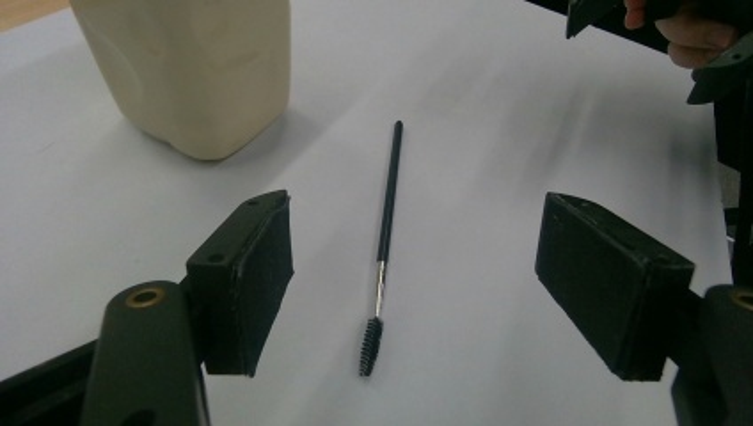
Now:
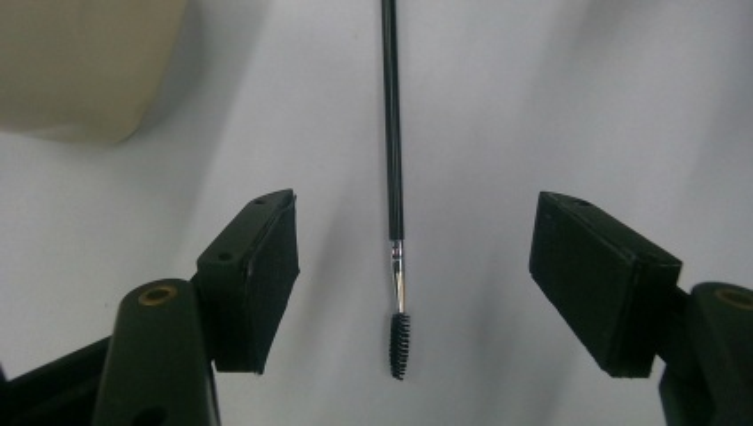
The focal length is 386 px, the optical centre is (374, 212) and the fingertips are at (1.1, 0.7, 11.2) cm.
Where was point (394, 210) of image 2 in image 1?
[384, 232]
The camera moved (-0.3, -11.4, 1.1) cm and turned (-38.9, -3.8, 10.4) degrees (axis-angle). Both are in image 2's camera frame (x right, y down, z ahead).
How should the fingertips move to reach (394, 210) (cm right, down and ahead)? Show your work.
Same point in image 1: (384, 232)
Lens distortion: small
With the camera's turn undone = (384, 232) rotated by (38.9, 3.8, -10.4) degrees = (392, -73)
Disparity in y = -73 - 210 = -283 px
Pixels from centre = -73 - 212 = -285 px
Depth = (focal length * move down - pixels from centre * move ahead) / disparity = (386 * (-11.4) - (-285) * 1.1) / (-283) = (-4400.4 - (-313.5)) / (-283) = -4086.9 / (-283) = 14.4 cm
Right of the camera = (x - centre x) * depth / focal length = (394 - 374) * 14.4 / 386 = 0.7 cm
Down from the camera = (y - centre y) * depth / focal length = (210 - 212) * 14.4 / 386 = -0.1 cm
Offset = (right, down, depth) - fingertips = (0.7, -0.1, 14.4) - (1.1, 0.7, 11.2) = (-0.4, -0.8, 3.2) cm
Between the fingers? no
